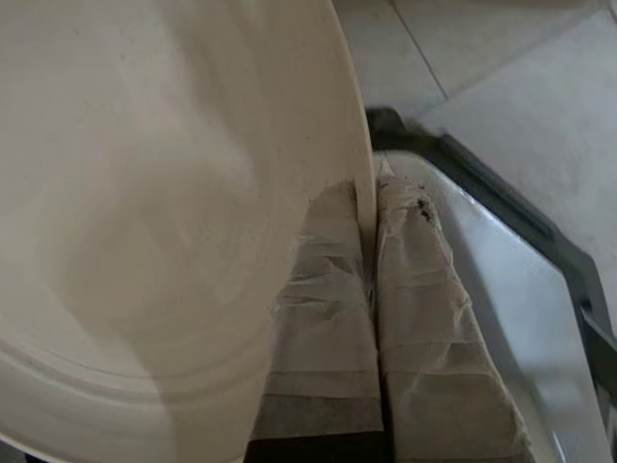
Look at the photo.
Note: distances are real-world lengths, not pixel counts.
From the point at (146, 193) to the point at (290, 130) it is 6 cm.
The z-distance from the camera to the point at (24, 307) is 20 cm.
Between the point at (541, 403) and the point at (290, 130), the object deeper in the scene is the point at (541, 403).
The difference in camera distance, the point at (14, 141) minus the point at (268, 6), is 6 cm.
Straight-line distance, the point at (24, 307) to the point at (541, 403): 43 cm.
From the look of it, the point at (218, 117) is 17 cm from the camera.
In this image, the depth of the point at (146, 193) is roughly 19 cm.
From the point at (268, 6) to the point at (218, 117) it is 4 cm.
